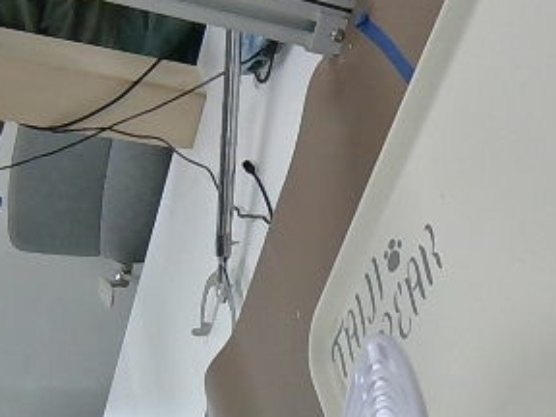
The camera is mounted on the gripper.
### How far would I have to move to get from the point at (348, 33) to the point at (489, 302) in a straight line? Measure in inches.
10.2 in

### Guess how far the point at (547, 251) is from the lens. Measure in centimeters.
36.1 cm

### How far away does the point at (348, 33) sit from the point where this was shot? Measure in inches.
23.5 in

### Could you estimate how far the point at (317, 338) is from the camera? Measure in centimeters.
57.9 cm

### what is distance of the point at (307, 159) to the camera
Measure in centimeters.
63.7 cm

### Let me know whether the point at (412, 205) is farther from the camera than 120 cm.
No

